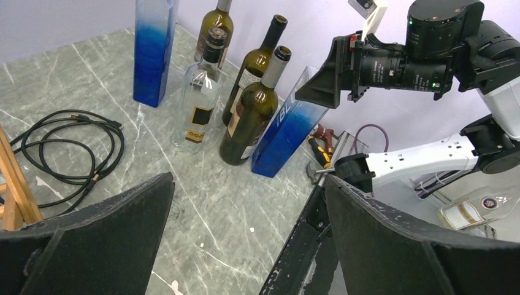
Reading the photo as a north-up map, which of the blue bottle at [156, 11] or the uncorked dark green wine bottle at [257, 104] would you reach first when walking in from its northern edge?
The blue bottle
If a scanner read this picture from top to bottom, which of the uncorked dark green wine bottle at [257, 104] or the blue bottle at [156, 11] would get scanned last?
The uncorked dark green wine bottle
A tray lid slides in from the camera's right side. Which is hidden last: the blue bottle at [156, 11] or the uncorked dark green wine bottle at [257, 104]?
The blue bottle
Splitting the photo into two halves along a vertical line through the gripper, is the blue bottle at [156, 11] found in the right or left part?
Left
